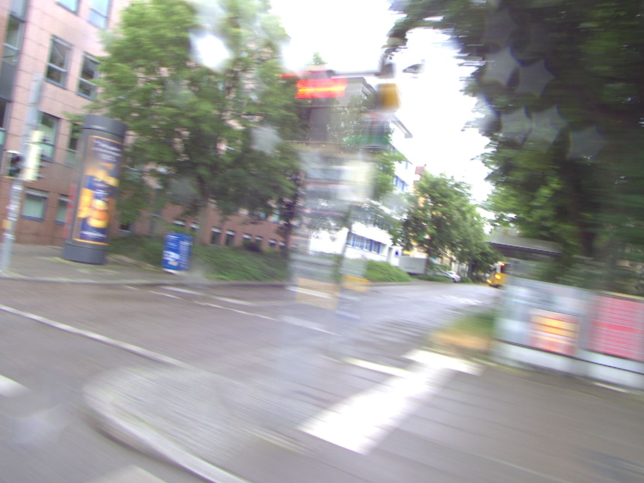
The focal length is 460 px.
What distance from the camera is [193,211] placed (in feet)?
62.9

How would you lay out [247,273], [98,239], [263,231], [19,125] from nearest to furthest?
[98,239]
[247,273]
[19,125]
[263,231]

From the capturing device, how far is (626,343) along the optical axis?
7.19m

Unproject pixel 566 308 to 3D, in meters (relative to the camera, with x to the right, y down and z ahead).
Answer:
(3.98, 1.05, 7.57)

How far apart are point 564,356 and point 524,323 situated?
0.76 m

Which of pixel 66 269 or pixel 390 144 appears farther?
pixel 66 269

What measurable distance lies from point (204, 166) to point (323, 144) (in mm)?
15005

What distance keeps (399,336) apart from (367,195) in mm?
3614

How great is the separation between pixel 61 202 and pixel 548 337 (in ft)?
72.6

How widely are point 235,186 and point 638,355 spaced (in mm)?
17541

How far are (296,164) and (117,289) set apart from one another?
38.6 feet

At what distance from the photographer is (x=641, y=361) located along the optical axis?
7.07m

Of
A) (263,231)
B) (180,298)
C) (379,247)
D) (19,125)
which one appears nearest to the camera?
(180,298)

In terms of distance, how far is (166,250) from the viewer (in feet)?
56.1

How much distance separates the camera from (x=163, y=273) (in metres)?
15.6

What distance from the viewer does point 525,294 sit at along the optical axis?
788 centimetres

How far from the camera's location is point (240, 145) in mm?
20509

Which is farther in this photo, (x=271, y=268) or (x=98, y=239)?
(x=271, y=268)

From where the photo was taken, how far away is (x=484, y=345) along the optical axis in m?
8.17

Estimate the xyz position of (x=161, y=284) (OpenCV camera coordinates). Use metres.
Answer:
(-4.60, 1.19, 13.03)

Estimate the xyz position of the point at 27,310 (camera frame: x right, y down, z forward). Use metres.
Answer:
(-4.64, 1.04, 7.11)

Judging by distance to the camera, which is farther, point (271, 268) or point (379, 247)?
point (379, 247)

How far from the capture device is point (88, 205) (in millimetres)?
15262
